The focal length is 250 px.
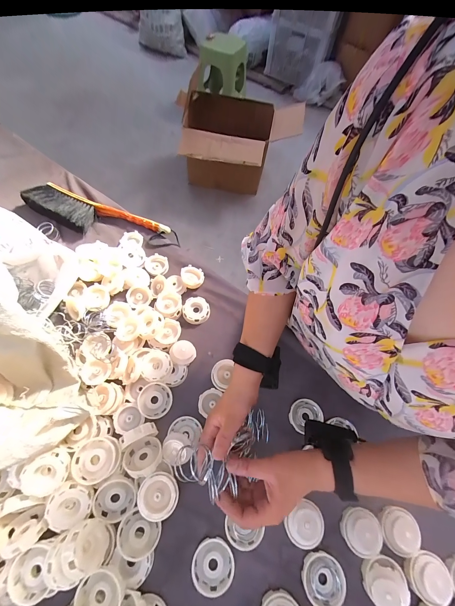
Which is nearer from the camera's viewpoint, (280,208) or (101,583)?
(280,208)

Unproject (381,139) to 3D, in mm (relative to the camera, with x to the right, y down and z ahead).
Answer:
(103, -110, 169)

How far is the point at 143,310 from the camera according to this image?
1.767 feet

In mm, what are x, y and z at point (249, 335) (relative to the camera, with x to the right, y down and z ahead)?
(31, 45, 352)

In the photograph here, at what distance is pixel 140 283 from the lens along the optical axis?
551 mm

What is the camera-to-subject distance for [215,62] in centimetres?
80.6

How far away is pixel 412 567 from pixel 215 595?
29.7 centimetres

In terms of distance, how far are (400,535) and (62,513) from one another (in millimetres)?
513

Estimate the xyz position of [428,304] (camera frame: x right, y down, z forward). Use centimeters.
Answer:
(17.3, 0.1, 21.6)

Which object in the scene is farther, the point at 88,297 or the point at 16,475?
the point at 88,297

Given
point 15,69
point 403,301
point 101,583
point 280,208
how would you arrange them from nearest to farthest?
point 403,301 < point 280,208 < point 101,583 < point 15,69

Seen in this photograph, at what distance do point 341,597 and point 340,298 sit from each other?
0.452 metres

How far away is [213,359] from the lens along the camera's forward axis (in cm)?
52.0

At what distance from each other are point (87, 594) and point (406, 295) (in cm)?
54.7

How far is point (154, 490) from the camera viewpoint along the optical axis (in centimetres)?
38.8

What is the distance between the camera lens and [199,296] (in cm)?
57.0

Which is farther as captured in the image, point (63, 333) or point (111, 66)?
point (111, 66)

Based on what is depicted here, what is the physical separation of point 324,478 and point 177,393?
28.2 cm

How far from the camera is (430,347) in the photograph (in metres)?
0.224

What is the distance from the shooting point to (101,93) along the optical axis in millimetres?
1016

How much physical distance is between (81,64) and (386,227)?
1.367 meters

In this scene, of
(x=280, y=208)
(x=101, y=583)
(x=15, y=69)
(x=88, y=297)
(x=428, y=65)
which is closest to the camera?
(x=428, y=65)

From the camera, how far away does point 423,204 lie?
0.171m
